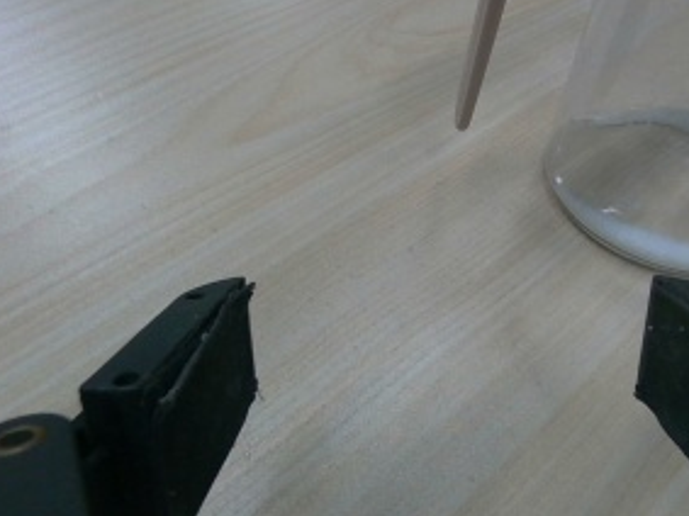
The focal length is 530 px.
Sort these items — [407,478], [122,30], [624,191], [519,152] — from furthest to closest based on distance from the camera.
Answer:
1. [122,30]
2. [519,152]
3. [624,191]
4. [407,478]

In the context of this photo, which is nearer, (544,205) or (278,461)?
(278,461)

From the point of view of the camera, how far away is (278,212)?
6.66 inches

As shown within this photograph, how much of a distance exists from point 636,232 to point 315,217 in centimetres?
9.8

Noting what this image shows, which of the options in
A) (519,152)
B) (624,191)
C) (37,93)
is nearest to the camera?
(624,191)

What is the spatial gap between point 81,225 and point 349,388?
0.10 meters

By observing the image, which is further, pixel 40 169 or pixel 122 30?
pixel 122 30

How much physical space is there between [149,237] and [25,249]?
0.118 ft

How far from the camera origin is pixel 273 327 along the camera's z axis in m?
0.15

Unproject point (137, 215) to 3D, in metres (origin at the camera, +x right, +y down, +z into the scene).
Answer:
(-0.064, -0.013, 0.173)

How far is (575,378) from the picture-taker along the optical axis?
12.9 cm

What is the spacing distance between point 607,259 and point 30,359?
0.530 ft

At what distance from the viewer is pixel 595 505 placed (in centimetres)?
11.1

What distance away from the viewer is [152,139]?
19.2cm

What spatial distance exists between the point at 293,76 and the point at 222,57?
0.03m

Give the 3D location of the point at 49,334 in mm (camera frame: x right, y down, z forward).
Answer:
(-79, 21, 152)

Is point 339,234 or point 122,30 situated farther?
point 122,30

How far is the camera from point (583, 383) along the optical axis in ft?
0.42

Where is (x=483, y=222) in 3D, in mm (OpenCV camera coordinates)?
(43, -11, 160)

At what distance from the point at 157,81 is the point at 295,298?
0.11 meters

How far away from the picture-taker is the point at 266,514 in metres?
0.12

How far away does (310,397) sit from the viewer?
0.441 ft

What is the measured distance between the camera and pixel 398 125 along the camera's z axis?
18.7 cm
